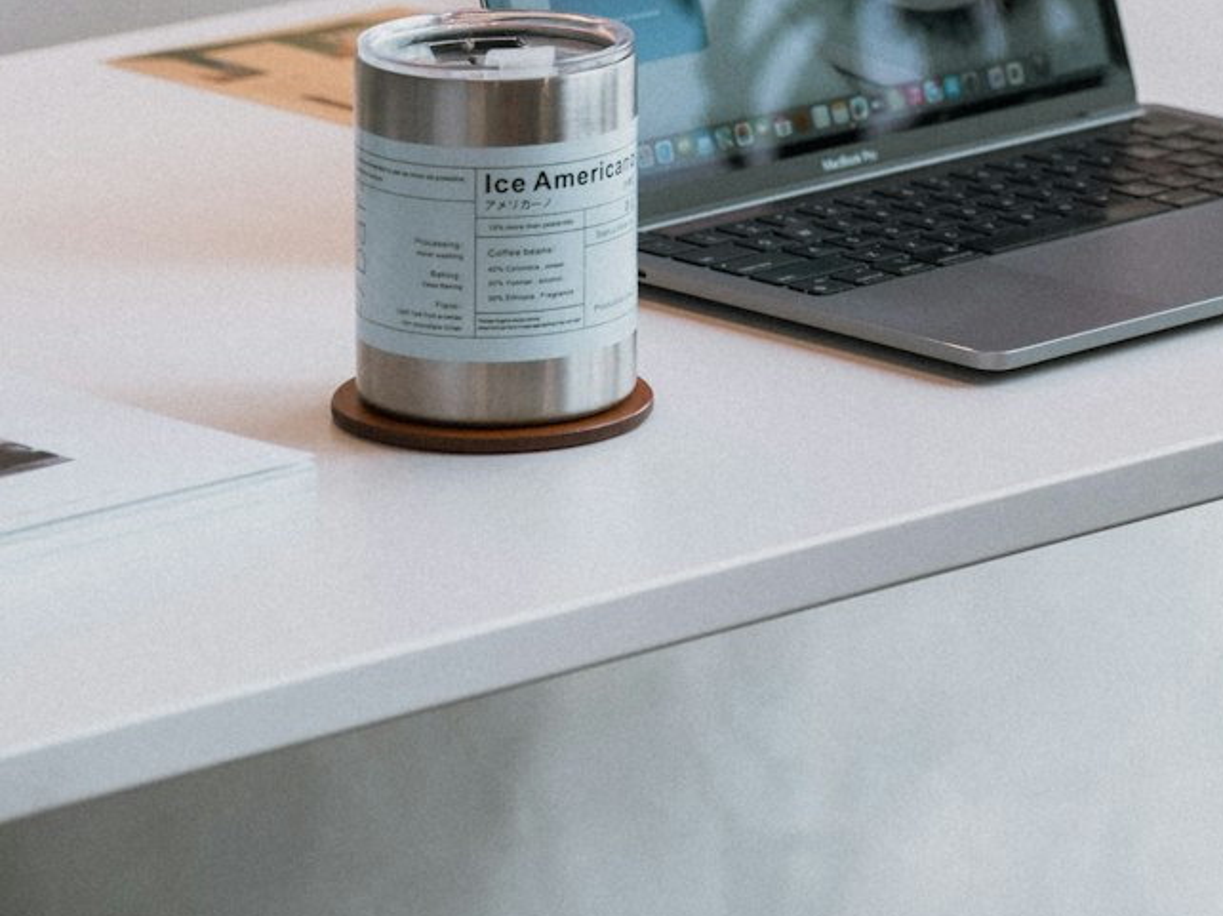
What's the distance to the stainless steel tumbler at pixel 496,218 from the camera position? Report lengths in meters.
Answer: About 1.68 meters from the camera.
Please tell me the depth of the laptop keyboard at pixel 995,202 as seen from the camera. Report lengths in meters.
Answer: Roughly 1.91 meters.
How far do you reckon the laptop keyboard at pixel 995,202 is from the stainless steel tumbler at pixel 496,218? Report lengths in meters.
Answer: 0.28 meters or so.
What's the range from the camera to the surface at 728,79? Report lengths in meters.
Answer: That's 1.92 meters.
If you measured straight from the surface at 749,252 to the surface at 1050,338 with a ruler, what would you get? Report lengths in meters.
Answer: Close to 0.13 meters.
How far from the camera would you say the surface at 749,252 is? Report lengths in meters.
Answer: I'd say 1.86 meters.
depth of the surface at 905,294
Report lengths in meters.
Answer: I'd estimate 1.82 meters.
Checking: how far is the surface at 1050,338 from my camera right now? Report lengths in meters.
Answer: Roughly 1.77 meters.
